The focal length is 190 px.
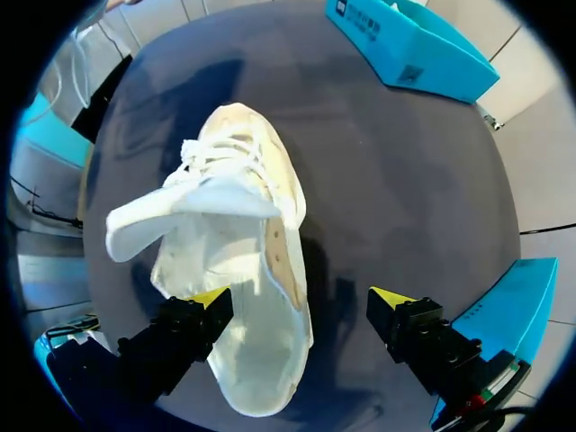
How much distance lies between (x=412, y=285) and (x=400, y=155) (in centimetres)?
17.5

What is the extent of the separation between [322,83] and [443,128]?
22.7 cm

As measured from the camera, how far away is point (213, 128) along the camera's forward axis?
0.489 feet

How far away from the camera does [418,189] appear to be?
220mm

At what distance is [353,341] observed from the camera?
7.57 inches

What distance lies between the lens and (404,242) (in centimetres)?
21.0

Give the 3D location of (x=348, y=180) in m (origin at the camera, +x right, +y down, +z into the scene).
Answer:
(0.057, -0.049, 0.217)

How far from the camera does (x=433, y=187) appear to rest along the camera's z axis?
0.726 ft

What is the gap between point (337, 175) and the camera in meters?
0.22

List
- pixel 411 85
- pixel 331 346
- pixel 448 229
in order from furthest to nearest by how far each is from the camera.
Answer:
pixel 411 85
pixel 448 229
pixel 331 346

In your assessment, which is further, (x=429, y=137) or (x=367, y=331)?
(x=429, y=137)

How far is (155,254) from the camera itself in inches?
7.74

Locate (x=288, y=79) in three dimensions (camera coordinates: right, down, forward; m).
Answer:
(-0.019, -0.222, 0.236)

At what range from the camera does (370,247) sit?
8.17 inches

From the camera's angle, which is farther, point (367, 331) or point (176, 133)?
point (176, 133)

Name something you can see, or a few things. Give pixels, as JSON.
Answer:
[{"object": "shoe", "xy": [238, 234]}]

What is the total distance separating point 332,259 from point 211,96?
30.0cm

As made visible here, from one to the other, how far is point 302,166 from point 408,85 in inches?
10.37
